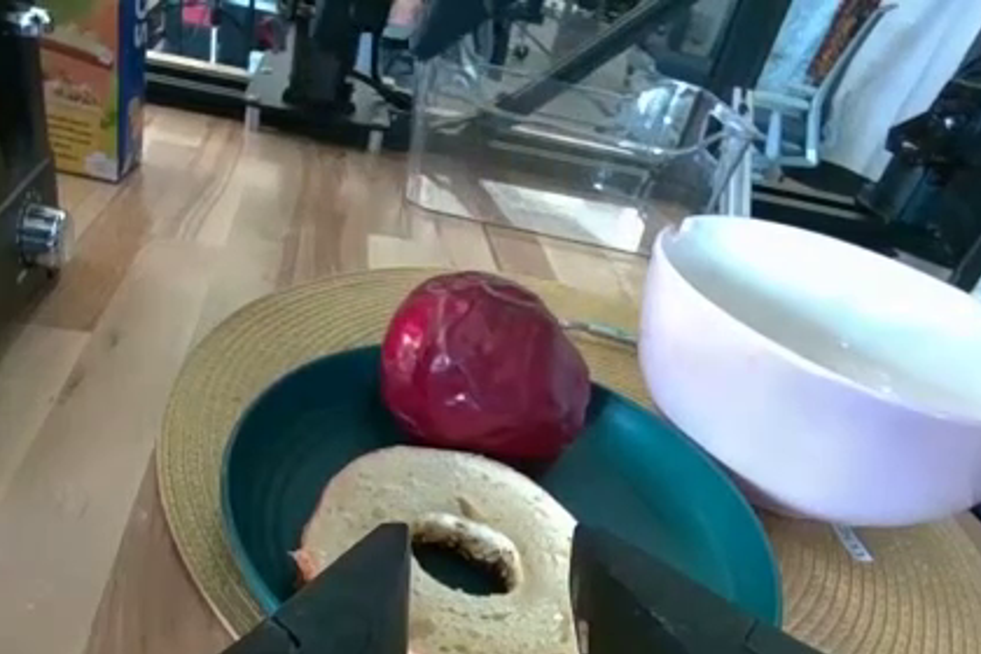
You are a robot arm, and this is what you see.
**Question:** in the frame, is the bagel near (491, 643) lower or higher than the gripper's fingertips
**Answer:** In the frame, the bagel near (491, 643) appears lower than the gripper's fingertips.

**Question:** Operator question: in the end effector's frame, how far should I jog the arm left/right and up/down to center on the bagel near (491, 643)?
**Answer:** Shift 0.7 cm right and 8.1 cm down.

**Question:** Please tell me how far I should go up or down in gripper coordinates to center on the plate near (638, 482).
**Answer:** The gripper should go 7.8 cm down.

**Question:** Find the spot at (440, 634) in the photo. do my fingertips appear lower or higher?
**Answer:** In the photo, the fingertips appear higher than the spot at (440, 634).

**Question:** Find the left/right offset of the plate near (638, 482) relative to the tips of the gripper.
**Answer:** Should be 7.7 cm right.

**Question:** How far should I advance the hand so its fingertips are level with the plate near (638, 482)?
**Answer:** Around 20.1 cm forward.

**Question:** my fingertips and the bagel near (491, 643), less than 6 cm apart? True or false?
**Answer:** false

